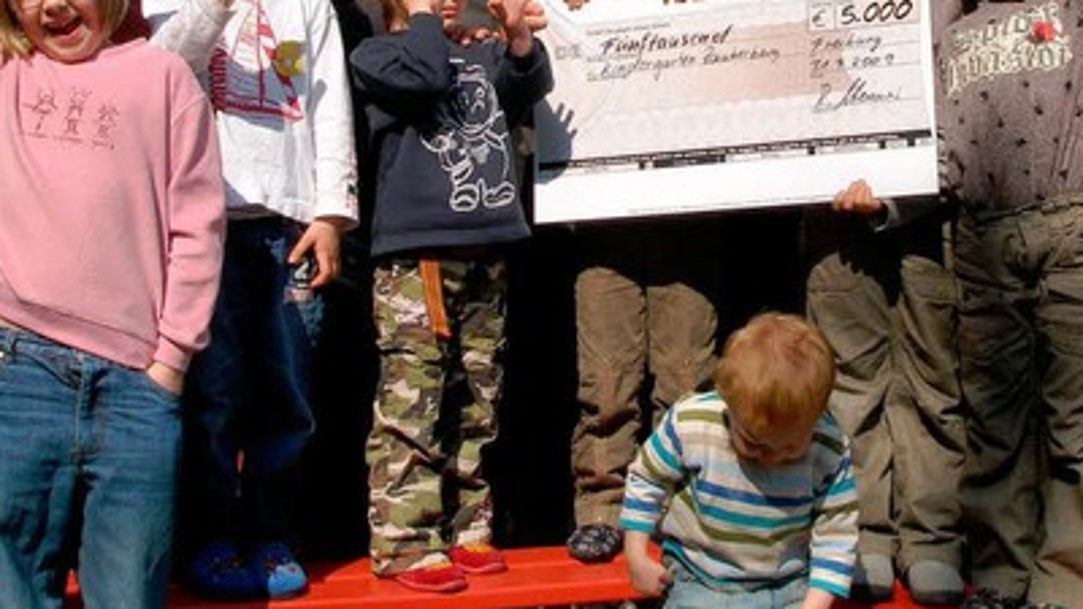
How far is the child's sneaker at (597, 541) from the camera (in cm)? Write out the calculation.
Edges: (566, 543), (622, 543)
Actual span parallel to the image plane ≈ 13.6 cm
Span in the image = 622 - 566 = 56 px
Focal length ≈ 1910 px
Distance = focal length * actual span / span in the image = 1910 * 13.6 / 56 = 463.9 cm
